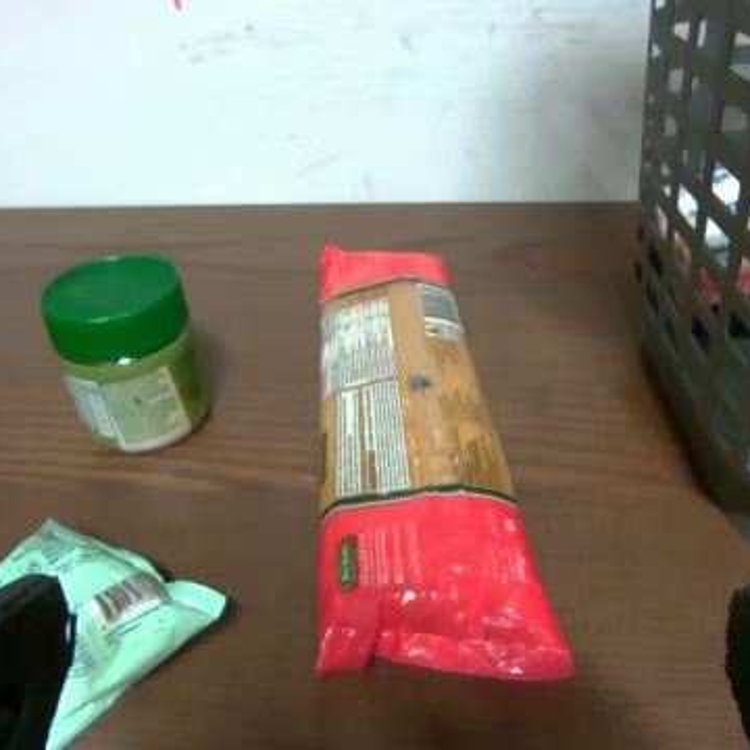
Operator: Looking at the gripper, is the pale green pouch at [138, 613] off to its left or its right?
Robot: Left, that's it.
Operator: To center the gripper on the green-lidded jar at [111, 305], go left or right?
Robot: I'm going with left.
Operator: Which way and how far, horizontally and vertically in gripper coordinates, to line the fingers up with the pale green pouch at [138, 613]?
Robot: Move the gripper 3.6 inches left and 4.3 inches down.
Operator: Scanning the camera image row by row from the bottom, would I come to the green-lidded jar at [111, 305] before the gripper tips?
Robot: No.
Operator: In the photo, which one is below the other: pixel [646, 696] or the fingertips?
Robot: Pixel [646, 696] appears below the fingertips in the photo.
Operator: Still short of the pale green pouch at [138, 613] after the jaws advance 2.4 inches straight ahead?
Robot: Yes
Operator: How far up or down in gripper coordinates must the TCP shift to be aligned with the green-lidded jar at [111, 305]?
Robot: It's 1.5 inches down.
